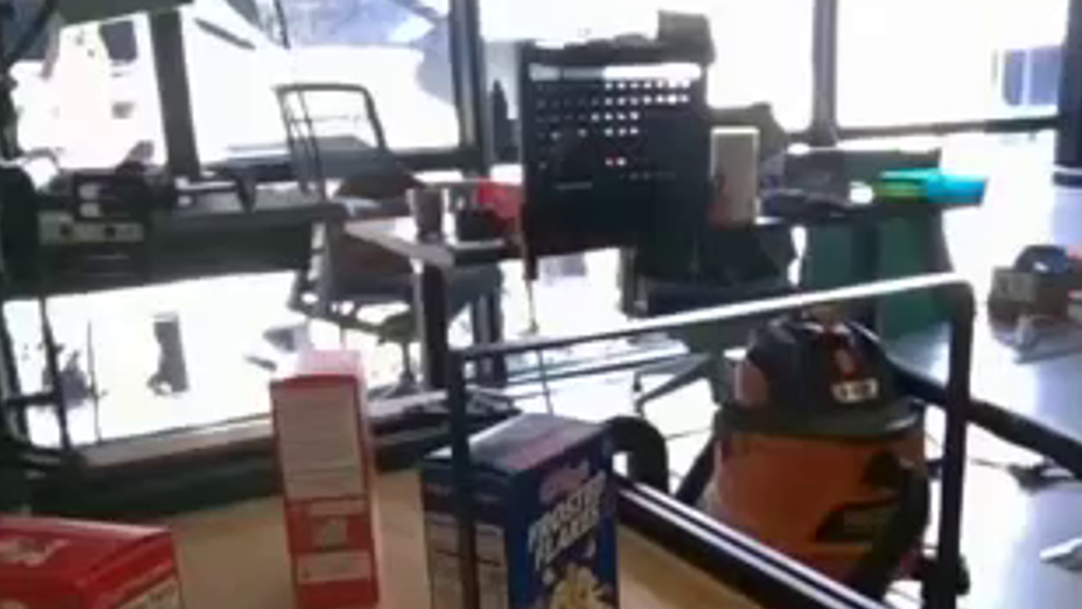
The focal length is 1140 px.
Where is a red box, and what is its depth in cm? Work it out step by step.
Location: (327, 463)
Opposite edges: (281, 486), (371, 475)
Apparent span = √((371 − 281)² + (486 − 475)²) = 91 px
Physical span ≈ 4.4 cm
Distance from the camera = focal length × physical span / apparent span = 1140 × 4.4 / 91 = 55.1 cm
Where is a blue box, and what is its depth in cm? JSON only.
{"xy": [544, 502], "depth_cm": 42.4}
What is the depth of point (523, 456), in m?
0.42
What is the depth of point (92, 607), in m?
0.33
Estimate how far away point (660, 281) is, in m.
3.27
